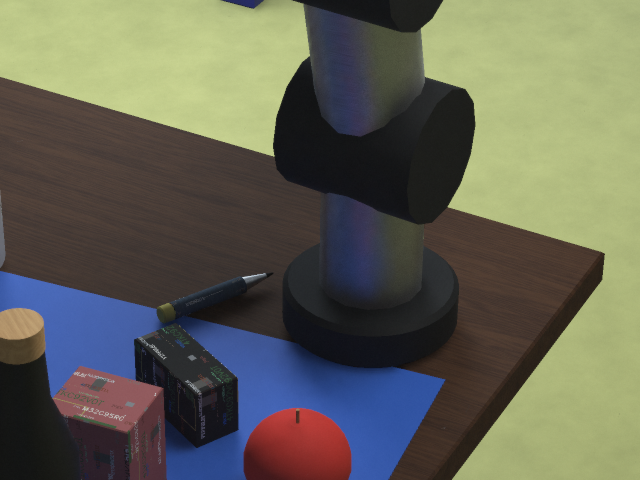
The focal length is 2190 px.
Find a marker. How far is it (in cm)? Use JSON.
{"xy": [208, 297], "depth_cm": 162.1}
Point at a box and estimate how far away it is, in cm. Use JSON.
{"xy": [189, 384], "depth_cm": 147.5}
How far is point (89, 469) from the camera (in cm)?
140.1
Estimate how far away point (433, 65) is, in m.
3.387
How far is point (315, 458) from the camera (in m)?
1.397
